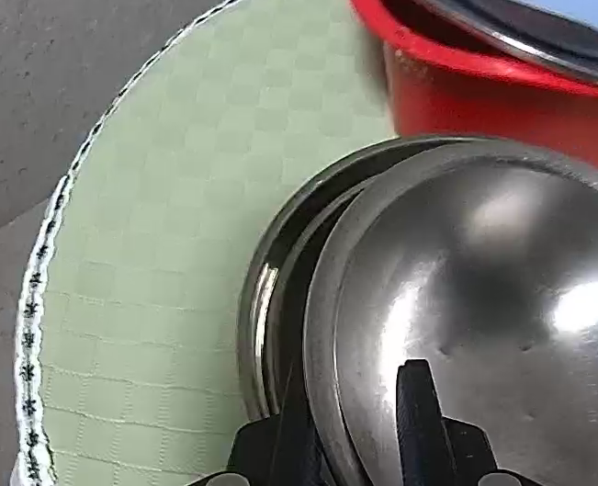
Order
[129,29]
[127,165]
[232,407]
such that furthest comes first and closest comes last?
[129,29]
[127,165]
[232,407]

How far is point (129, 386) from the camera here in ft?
0.687

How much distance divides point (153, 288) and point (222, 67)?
0.135 meters

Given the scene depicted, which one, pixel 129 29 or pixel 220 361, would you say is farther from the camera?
pixel 129 29

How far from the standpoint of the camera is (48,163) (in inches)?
47.24

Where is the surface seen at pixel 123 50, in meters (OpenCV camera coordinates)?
(-0.375, -0.399, 1.114)

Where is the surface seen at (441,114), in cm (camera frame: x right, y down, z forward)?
(6.2, -5.7, 24.2)

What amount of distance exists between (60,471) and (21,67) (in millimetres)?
980

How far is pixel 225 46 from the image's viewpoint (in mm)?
311

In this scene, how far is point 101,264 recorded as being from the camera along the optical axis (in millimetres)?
238

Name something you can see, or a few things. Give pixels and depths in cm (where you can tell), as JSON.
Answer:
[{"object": "pale green checked cloth", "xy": [168, 233], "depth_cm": 24.6}, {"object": "steel bowl", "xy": [536, 325]}, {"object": "red basin", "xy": [536, 104], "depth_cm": 22.5}, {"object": "steel plate", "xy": [536, 31]}]

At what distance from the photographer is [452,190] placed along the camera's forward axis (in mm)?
155

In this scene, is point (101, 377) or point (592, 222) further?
point (101, 377)

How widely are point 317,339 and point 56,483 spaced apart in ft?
0.436

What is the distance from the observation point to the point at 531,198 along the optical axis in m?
0.158

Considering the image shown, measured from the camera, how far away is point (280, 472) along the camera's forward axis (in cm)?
8.5

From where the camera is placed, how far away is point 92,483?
0.188 metres

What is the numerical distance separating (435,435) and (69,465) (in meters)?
0.158
